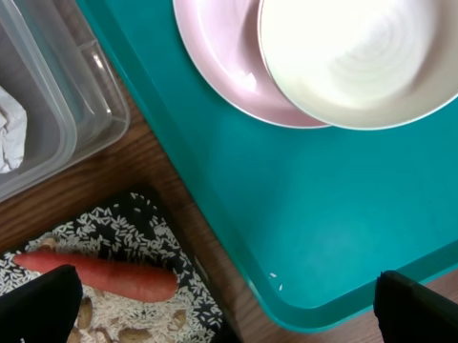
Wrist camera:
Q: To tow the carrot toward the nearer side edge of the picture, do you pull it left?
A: Yes
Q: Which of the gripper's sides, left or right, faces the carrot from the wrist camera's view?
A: Left
